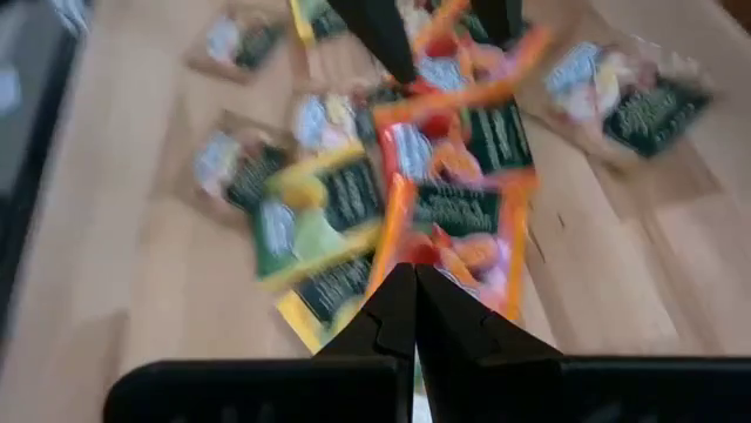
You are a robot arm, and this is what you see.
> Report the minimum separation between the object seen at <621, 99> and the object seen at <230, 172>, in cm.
13.0
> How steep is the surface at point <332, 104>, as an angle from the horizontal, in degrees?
4
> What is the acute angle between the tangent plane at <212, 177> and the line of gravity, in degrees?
86
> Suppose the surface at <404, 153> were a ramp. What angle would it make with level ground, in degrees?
4
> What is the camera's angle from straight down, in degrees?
29
